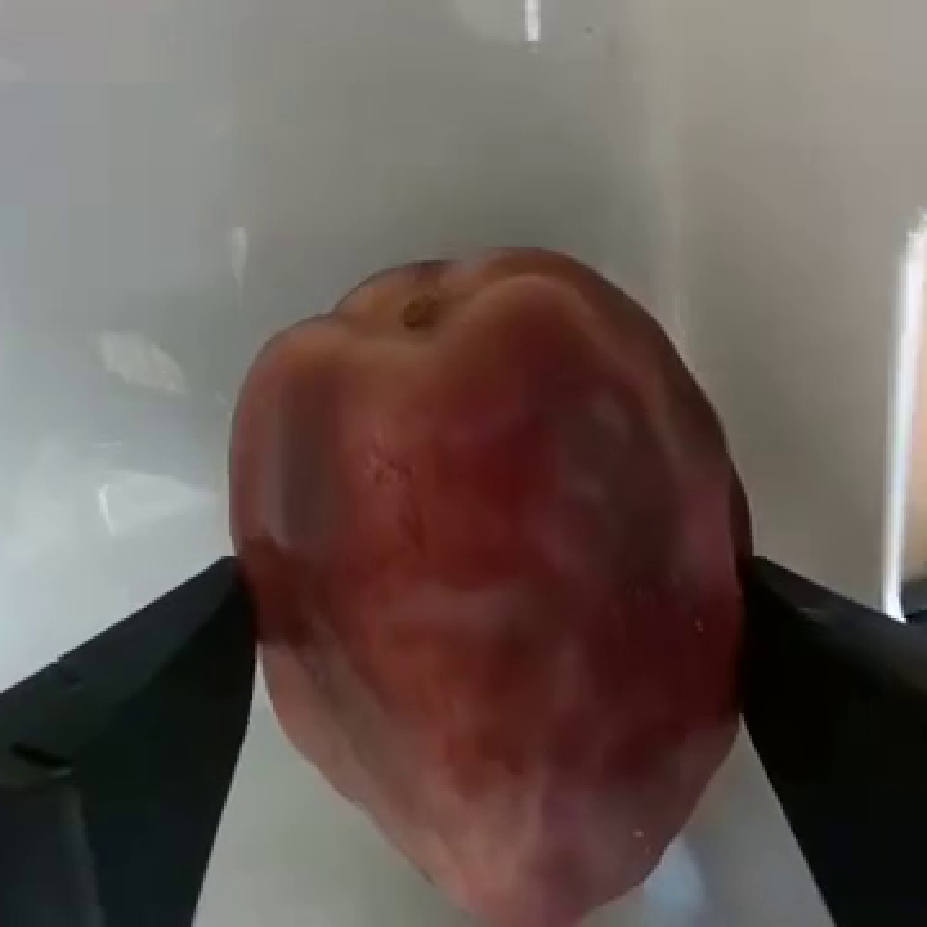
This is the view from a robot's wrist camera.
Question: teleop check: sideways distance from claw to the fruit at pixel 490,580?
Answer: Left by 5 mm.

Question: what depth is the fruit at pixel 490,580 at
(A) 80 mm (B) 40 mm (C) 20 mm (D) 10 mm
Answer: (A)

